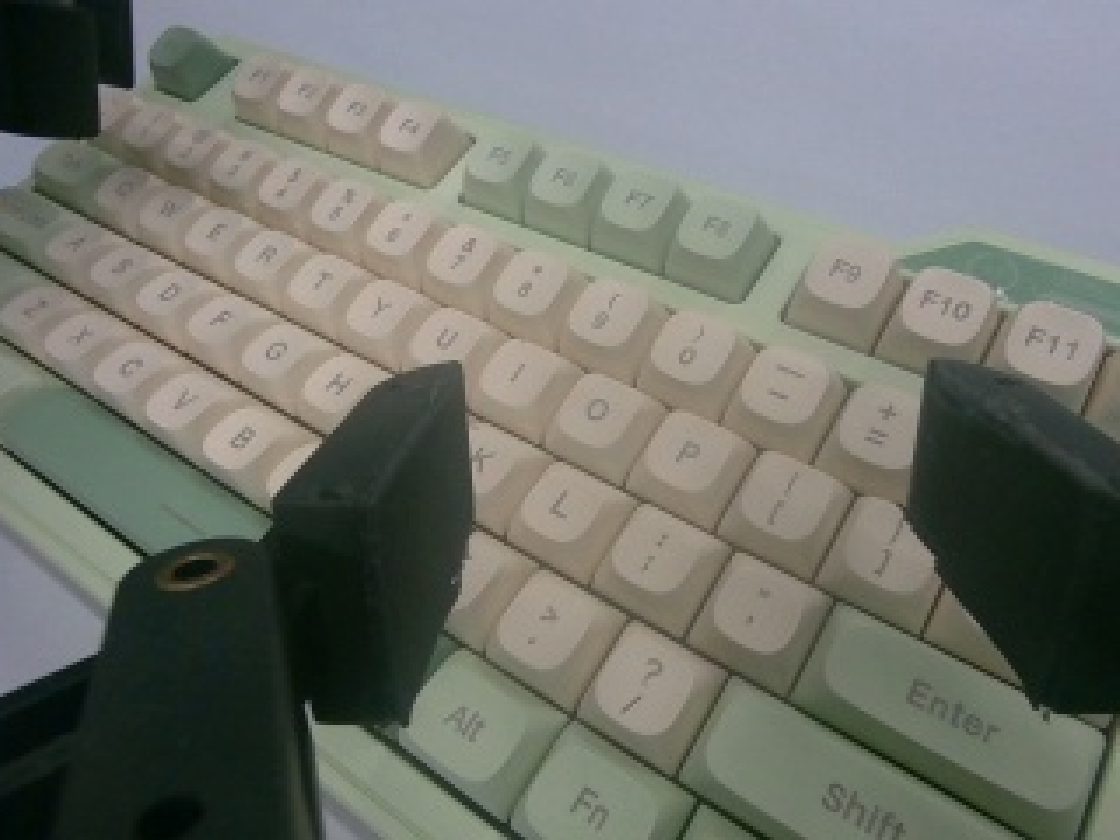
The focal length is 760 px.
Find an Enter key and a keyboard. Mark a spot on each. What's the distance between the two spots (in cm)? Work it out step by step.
Enter key: pixel (890, 691), depth ≈ 11.1 cm
Keyboard: pixel (719, 673), depth ≈ 11.7 cm
Offset across the image ≈ 2.4 cm
Depth offset = 11.7 - 11.1 = 0.6 cm
Straight-line distance = √(offset across the image² + depth offset²) = √(2.4² + 0.6²) = 2.5 cm
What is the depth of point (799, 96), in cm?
23.5
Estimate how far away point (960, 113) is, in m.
0.223
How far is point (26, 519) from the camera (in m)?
0.155
